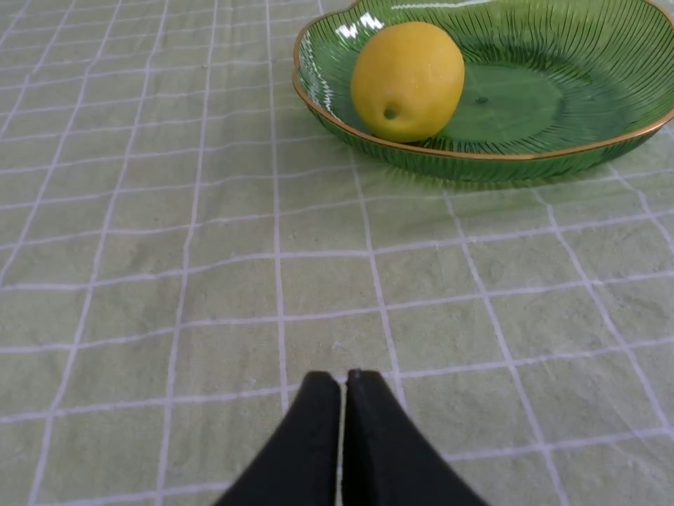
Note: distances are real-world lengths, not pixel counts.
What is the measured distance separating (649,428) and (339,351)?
126 mm

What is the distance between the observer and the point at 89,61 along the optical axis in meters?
0.53

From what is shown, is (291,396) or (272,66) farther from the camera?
(272,66)

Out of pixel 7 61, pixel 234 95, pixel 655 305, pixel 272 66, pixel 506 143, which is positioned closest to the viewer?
pixel 655 305

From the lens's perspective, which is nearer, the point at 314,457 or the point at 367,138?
the point at 314,457

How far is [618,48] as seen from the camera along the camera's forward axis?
447mm

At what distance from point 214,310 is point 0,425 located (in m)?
0.10

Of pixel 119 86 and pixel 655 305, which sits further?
pixel 119 86

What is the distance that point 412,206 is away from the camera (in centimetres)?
35.5

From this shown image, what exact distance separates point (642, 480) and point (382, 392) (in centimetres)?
17.2

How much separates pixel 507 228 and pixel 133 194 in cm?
21.9

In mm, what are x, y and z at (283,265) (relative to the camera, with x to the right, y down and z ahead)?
(-27, 6, 326)

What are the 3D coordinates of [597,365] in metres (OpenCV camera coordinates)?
(0.108, 0.047, 0.266)

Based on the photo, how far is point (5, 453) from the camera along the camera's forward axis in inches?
10.05

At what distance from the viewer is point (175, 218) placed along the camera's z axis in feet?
1.19

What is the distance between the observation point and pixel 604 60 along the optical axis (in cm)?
45.2

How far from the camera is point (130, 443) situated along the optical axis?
0.834 feet

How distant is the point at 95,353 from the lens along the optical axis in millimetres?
291

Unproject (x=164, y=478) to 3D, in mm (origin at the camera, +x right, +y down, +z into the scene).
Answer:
(-66, 87, 242)

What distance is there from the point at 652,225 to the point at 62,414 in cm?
29.6

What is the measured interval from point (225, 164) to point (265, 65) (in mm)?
138

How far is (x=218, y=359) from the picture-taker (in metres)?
0.28

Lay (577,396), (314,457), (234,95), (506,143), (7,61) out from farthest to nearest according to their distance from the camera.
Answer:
(7,61) → (234,95) → (506,143) → (577,396) → (314,457)
